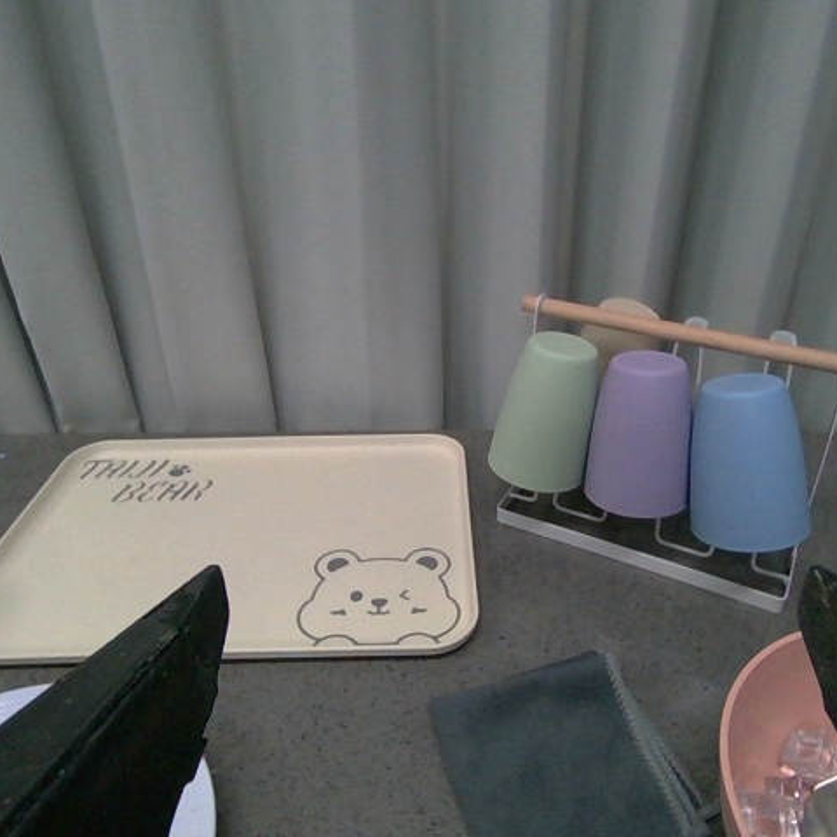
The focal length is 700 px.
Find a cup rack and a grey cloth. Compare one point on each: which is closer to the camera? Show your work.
Cup rack: at (663, 548), depth: about 54.3 cm
Grey cloth: at (551, 750), depth: about 39.4 cm
Comparison: 39.4 < 54.3
Closer to the camera: grey cloth
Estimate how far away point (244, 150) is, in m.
0.59
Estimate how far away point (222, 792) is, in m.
0.38
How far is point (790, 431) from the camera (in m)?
0.45
